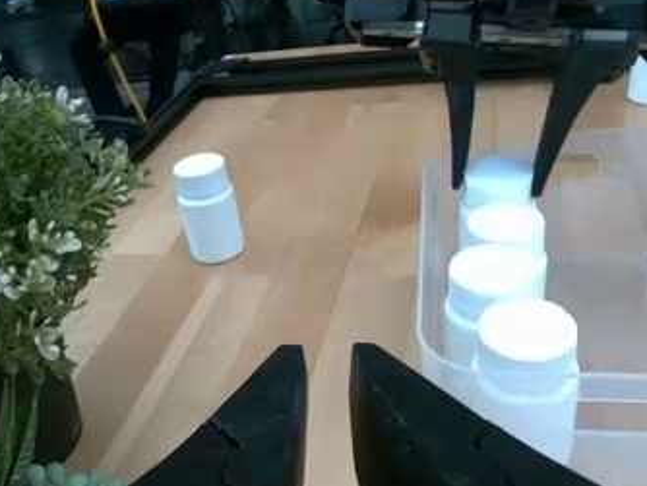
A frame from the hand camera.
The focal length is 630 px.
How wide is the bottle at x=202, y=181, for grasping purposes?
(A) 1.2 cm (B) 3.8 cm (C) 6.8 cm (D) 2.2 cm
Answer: B
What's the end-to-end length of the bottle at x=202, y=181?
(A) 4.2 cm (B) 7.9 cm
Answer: B
